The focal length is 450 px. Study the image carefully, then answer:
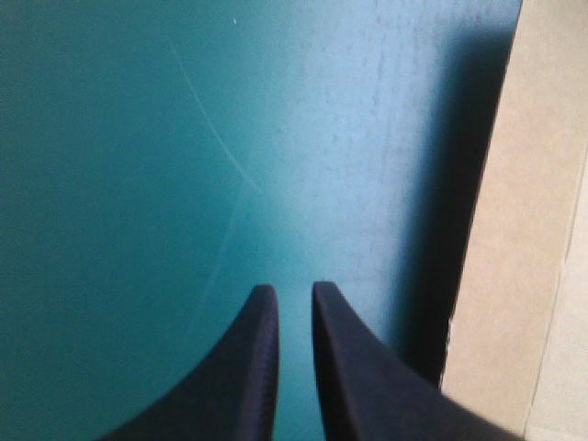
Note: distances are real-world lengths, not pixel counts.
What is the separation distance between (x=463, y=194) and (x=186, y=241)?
174 millimetres

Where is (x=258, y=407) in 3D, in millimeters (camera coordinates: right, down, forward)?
(-5, 31, 68)

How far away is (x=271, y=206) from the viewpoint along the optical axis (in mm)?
279

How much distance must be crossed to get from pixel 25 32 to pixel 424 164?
252mm

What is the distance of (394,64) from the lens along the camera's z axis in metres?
0.29

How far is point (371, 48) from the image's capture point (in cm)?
28.5

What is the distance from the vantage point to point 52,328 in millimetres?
268

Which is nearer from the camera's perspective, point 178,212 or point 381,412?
point 381,412

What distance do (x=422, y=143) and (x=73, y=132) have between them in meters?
0.21

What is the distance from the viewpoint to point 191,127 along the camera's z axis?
0.28 m

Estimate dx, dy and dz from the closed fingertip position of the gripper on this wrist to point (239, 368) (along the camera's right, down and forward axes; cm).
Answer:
(-1.0, -0.2, -4.2)

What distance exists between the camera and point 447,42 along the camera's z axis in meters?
0.29

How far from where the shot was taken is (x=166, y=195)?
274 millimetres

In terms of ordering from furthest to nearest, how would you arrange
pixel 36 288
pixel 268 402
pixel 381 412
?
pixel 36 288 → pixel 268 402 → pixel 381 412

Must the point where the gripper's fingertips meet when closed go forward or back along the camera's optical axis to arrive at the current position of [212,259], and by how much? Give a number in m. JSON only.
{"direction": "forward", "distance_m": 0.155}

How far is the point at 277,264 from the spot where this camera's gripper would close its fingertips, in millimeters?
159

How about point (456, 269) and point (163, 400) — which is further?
point (456, 269)

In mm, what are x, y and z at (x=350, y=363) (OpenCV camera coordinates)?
(10, 29, 79)

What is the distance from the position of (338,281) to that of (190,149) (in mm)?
122

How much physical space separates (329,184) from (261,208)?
0.04 metres

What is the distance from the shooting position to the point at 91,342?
269 mm

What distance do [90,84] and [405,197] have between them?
0.20 metres

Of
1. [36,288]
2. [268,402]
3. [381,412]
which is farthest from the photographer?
[36,288]

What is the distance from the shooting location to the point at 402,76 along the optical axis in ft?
0.94

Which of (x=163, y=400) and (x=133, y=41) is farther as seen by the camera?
(x=133, y=41)

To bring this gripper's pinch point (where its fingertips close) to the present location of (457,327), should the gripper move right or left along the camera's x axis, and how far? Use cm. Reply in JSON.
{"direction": "right", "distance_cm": 8.8}

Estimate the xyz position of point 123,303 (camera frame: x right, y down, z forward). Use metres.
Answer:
(-0.099, 0.063, 0.271)
